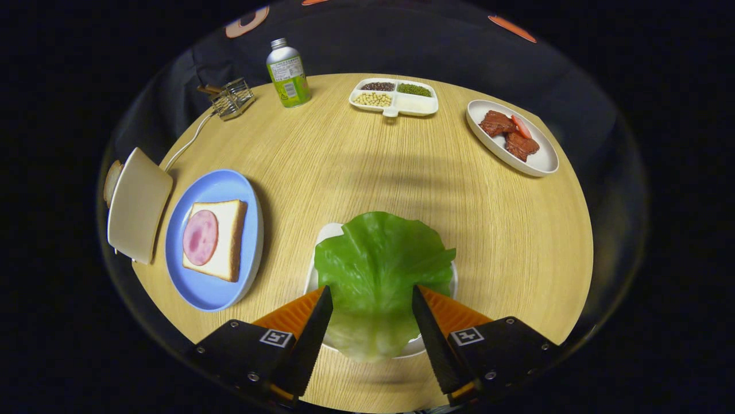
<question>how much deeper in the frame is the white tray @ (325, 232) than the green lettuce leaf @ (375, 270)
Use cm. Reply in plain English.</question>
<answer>The white tray @ (325, 232) sits 5.6 cm further back.</answer>
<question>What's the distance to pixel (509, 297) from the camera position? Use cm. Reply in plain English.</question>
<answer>I'd say 16.1 cm.</answer>
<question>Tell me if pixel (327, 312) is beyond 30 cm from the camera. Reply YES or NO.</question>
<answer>NO</answer>
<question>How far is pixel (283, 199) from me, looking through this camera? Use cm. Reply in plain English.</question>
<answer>Pixel (283, 199) sits about 22.1 cm away.</answer>
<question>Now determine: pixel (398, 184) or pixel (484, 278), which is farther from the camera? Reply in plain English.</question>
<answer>Pixel (398, 184) sits farther back.</answer>
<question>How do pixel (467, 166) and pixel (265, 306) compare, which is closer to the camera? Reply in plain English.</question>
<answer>Looks like pixel (265, 306).</answer>
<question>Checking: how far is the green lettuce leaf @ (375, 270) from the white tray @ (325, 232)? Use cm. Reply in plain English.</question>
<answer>8.2 cm</answer>
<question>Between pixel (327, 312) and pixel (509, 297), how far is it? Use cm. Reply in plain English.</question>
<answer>20.6 cm</answer>
